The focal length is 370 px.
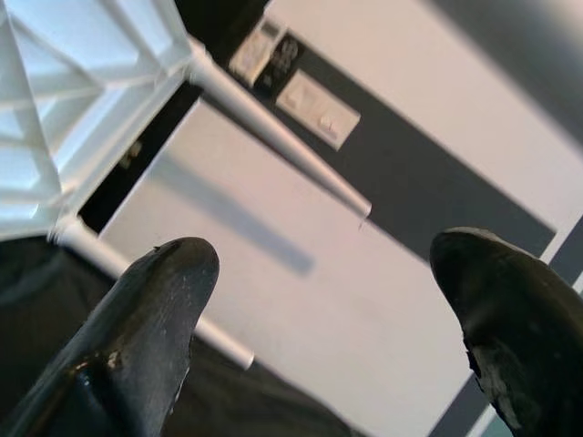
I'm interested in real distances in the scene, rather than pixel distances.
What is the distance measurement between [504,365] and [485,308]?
11 mm

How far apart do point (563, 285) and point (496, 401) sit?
1.13 inches

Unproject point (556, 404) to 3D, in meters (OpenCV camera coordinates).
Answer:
(0.044, 0.031, 0.061)

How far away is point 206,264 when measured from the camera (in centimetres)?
9.2

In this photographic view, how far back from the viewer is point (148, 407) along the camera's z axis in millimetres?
68

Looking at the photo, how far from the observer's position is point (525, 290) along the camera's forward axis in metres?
0.067

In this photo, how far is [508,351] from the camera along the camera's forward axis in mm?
70

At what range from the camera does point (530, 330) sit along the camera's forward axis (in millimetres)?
65

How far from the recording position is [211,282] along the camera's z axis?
102mm

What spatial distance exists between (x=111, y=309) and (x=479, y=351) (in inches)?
2.99

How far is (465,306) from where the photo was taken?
0.281 feet

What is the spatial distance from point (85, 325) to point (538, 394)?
3.15 inches

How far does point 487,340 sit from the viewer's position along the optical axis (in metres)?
0.077

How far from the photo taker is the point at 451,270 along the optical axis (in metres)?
0.092

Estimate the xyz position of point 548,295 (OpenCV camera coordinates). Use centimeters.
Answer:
(4.5, 1.4, 6.4)

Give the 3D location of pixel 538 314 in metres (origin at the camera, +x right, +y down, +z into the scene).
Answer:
(0.043, 0.017, 0.064)

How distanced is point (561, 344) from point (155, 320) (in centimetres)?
6.9
